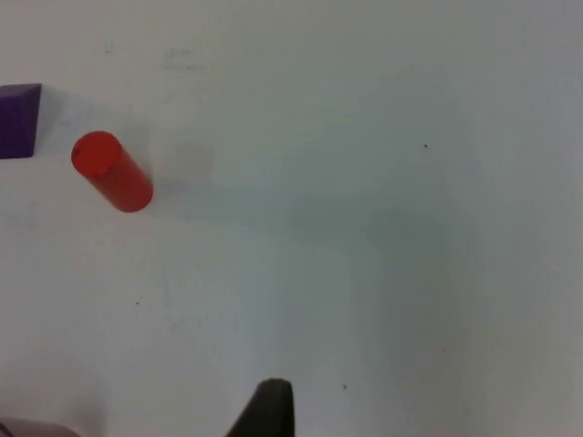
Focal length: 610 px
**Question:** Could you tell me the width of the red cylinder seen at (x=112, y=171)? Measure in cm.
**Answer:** 2.8

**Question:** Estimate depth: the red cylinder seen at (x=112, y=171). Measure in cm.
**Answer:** 35.7

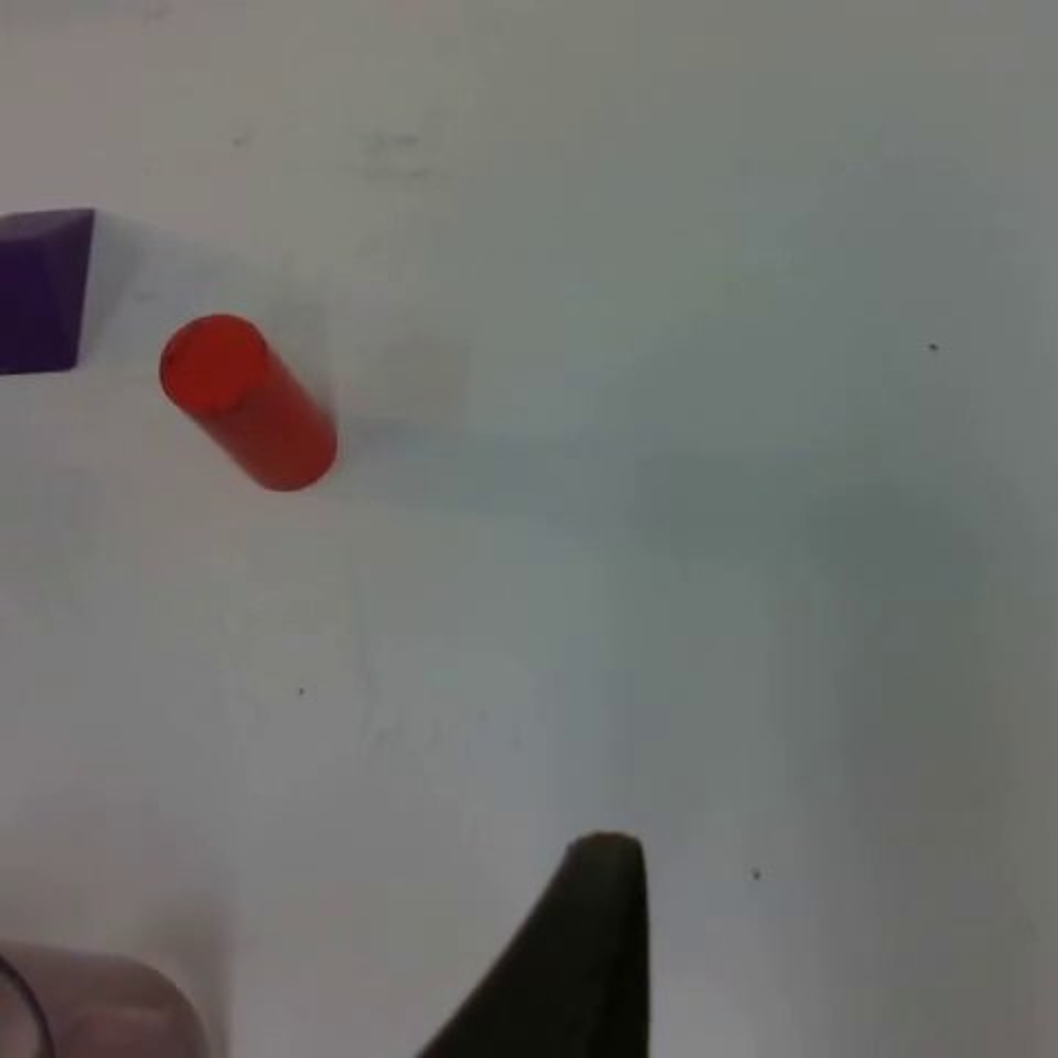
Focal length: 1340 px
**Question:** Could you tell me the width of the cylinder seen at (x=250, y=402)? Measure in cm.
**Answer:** 2.7

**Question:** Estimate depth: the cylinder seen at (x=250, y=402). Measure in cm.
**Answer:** 35.9

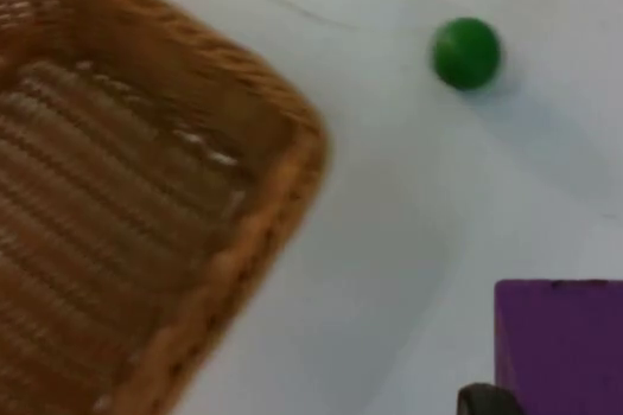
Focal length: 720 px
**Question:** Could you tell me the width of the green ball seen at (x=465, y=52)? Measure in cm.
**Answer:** 4.1

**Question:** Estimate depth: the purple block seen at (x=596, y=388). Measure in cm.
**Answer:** 10.9

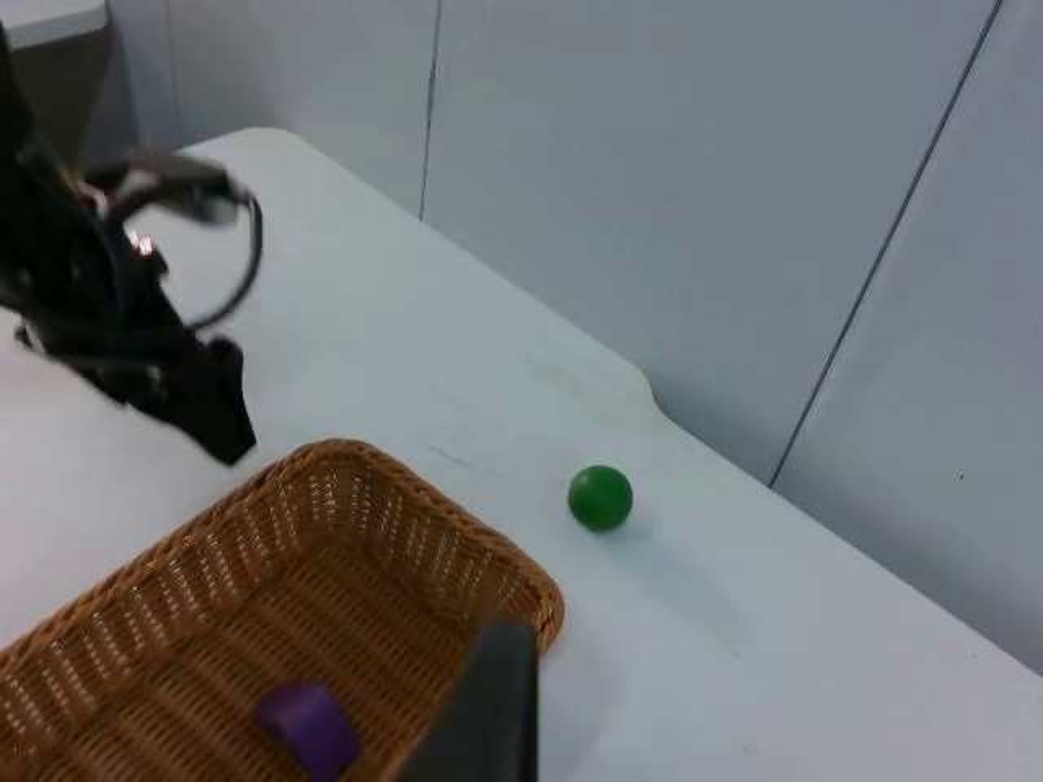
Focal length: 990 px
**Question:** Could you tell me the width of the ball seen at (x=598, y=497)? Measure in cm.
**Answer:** 4.4

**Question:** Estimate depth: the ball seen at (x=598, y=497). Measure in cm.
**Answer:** 66.8

